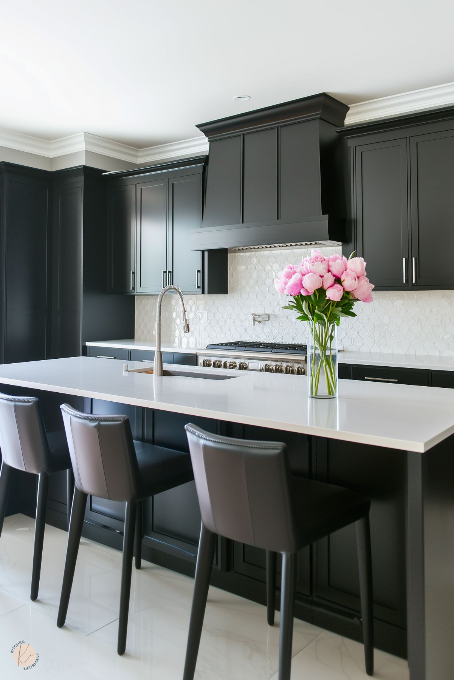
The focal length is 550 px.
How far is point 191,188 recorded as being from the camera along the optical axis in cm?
464

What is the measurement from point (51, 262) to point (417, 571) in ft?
14.7

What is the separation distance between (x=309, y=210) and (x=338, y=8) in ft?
4.50

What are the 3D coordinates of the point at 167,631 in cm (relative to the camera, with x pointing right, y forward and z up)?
(-24, 223, -119)

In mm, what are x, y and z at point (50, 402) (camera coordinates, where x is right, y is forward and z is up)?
(-1075, 3338, -382)

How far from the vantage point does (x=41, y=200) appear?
5070mm

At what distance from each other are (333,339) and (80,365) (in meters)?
1.58

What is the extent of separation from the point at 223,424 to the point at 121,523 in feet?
3.08

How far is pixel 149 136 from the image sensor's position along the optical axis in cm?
486

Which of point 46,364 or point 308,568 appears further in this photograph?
point 46,364

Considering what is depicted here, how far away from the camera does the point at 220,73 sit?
11.5 feet

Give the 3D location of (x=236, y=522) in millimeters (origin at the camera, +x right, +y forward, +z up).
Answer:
(28, 1634, -545)

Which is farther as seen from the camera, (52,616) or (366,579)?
(52,616)

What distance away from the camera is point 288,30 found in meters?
2.94

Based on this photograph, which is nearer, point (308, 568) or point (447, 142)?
point (308, 568)

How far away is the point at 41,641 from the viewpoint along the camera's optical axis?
216 centimetres

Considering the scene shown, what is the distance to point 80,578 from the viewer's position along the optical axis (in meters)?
2.66

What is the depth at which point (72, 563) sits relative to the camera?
2.17 m

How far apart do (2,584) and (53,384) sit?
1.05 meters

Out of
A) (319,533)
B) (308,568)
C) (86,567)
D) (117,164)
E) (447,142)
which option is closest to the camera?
(319,533)

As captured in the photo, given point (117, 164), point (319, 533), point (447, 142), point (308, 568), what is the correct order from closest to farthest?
point (319, 533)
point (308, 568)
point (447, 142)
point (117, 164)

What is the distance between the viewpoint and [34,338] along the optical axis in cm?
507

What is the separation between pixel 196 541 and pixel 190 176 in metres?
3.15
